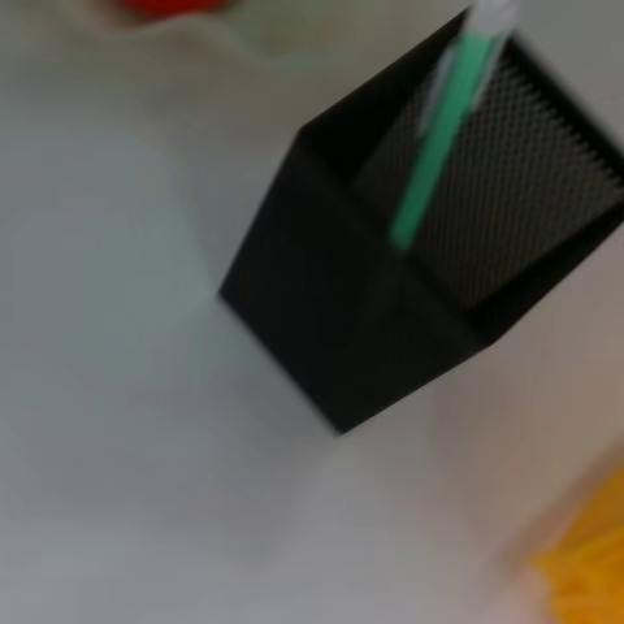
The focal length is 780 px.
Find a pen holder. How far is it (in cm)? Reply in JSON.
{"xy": [365, 321], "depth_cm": 22.4}
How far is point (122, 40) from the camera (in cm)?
32.4
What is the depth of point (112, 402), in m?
0.277
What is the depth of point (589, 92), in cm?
35.8
